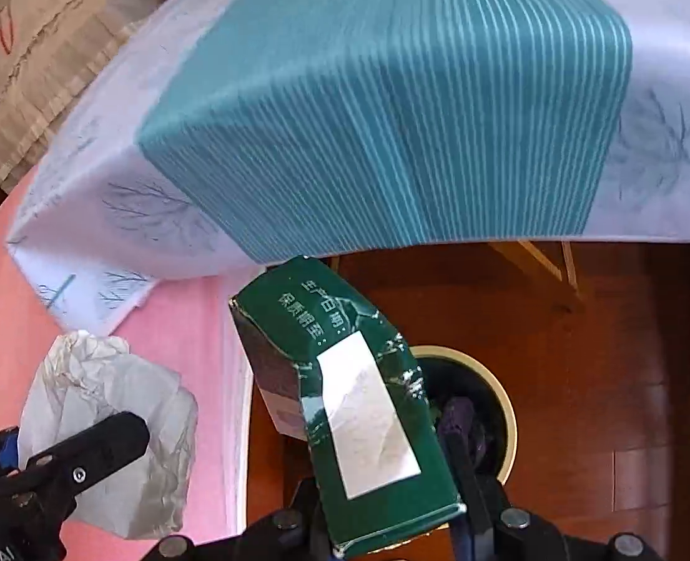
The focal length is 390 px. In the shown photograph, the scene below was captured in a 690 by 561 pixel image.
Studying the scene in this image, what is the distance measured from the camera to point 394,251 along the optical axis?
33.39 inches

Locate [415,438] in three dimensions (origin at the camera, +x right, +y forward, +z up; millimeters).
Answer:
(15, 78, -35)

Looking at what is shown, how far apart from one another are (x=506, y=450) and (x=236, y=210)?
0.393 metres

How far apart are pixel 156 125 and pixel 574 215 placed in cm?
22.8

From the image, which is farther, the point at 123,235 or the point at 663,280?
the point at 663,280

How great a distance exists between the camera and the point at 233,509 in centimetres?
42.6

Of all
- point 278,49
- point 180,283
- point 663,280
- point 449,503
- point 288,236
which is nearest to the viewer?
point 449,503

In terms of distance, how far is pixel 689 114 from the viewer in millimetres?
102

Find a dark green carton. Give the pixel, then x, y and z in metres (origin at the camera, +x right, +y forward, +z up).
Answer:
(360, 408), at (0.003, 0.086, -0.030)

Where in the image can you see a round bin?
(507, 415)

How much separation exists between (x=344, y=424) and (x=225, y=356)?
1.358 ft

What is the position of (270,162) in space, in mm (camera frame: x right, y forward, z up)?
(-38, 181, 59)

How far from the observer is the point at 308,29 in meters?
0.153

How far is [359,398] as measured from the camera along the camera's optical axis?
0.087m

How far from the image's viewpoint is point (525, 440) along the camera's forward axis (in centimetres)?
58.4

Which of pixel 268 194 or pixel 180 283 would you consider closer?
pixel 268 194

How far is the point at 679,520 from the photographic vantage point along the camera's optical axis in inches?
15.41

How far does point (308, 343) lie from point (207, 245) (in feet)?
0.617

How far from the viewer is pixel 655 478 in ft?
1.483
